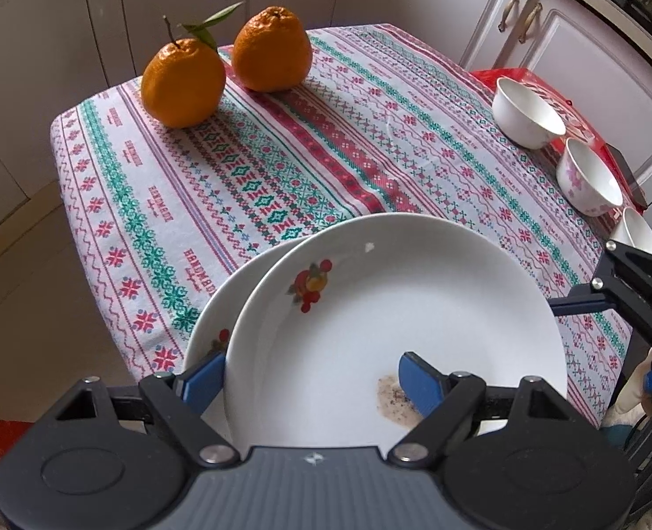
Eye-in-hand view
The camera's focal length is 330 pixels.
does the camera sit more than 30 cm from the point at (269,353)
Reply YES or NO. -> NO.
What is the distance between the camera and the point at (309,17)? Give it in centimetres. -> Approximately 95 cm.
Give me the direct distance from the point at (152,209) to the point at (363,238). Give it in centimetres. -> It's about 16 cm.
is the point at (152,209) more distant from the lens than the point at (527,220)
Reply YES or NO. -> NO.
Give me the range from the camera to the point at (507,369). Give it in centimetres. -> The depth is 16 cm.
